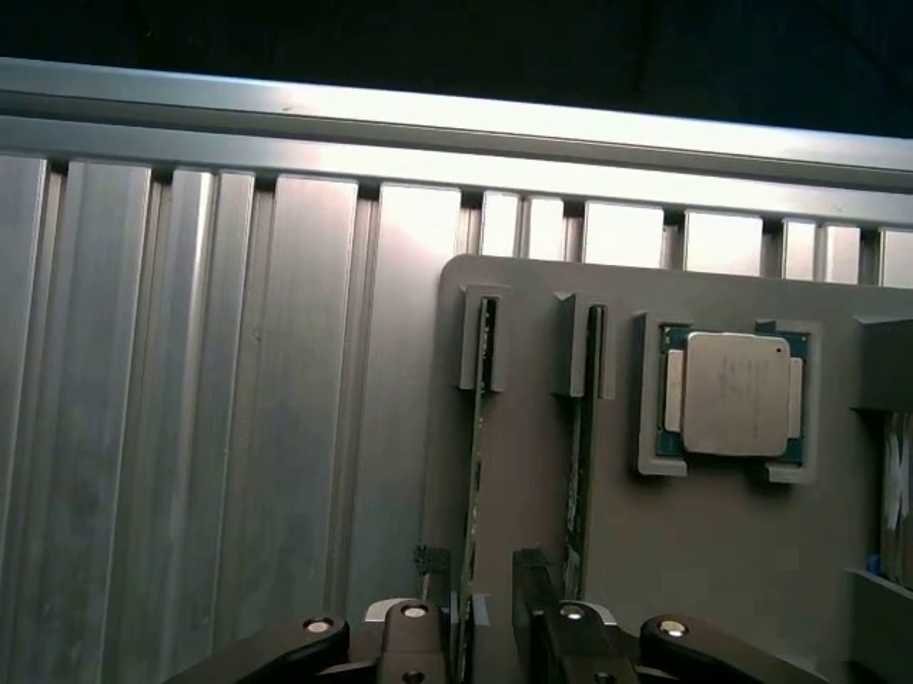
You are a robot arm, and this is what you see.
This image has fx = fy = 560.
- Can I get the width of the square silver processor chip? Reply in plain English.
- About 3.7 centimetres, judging by the image.
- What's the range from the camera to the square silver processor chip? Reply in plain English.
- Roughly 19.5 centimetres.
